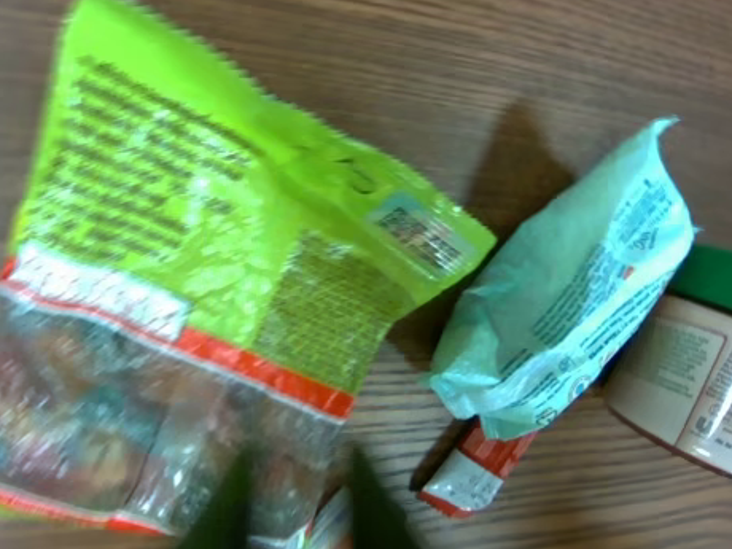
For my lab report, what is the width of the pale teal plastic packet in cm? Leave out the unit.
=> 6.2
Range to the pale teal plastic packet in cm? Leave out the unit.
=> 18.7
